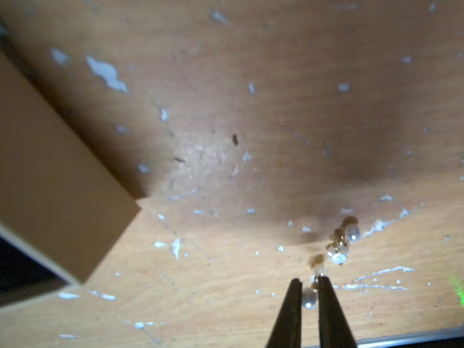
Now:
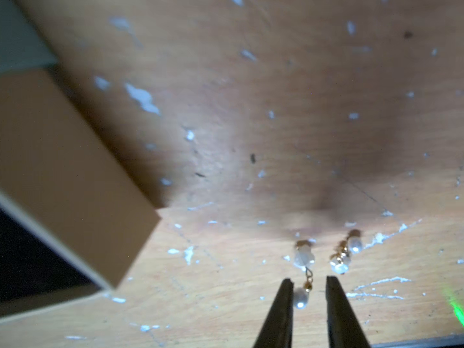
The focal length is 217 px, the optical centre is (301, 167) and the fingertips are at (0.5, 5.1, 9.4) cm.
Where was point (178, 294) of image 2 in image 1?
[169, 289]
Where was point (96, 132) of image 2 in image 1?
[61, 115]
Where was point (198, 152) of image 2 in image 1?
[175, 134]
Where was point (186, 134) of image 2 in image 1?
[159, 114]
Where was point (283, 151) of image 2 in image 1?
[268, 130]
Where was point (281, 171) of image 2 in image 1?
[266, 153]
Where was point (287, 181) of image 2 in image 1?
[274, 164]
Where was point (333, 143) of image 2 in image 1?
[322, 120]
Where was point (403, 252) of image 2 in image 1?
[405, 239]
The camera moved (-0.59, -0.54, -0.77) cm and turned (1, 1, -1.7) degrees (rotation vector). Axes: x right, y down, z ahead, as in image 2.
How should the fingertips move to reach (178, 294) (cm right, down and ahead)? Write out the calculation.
Same point in image 1: (169, 289)
Lens distortion: small
Corrected for the turn = (169, 289) rotated by (-1, -1, 1.7) degrees = (159, 291)
Disparity in x = 159 - 178 = -19 px
Pixels from centre = 159 - 301 = -142 px
Depth = (focal length * move right - pixels from centre * move ahead) / disparity = (217 * (-0.59) - (-142) * (-0.77)) / (-19) = (-128.03 - 109.34) / (-19) = -237.37 / (-19) = 12.5 cm
Right of the camera: about -7.1 cm
Down from the camera: about 6.8 cm
Offset = (right, down, depth) - fingertips = (-7.1, 6.8, 12.5) - (0.5, 5.1, 9.4) = (-7.6, 1.7, 3.1) cm
Is that point where the fingertips would close? no
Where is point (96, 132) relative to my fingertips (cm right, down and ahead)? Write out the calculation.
Same point in image 1: (61, 115)
Lens distortion: small
Corrected for the turn = (61, 115) rotated by (-1, -1, 1.7) degrees = (55, 111)
Disparity in x = 55 - 96 = -41 px
Pixels from centre = 55 - 301 = -246 px
Depth = (focal length * move right - pixels from centre * move ahead) / disparity = (217 * (-0.59) - (-246) * (-0.77)) / (-41) = (-128.03 - 189.42) / (-41) = -317.45 / (-41) = 7.7 cm
Right of the camera = (x - centre x) * depth / focal length = (96 - 301) * 7.7 / 217 = -7.3 cm
Down from the camera = (y - centre y) * depth / focal length = (132 - 167) * 7.7 / 217 = -1.2 cm
Offset = (right, down, depth) - fingertips = (-7.3, -1.2, 7.7) - (0.5, 5.1, 9.4) = (-7.8, -6.3, -1.7) cm
Is that point where the fingertips would close? no
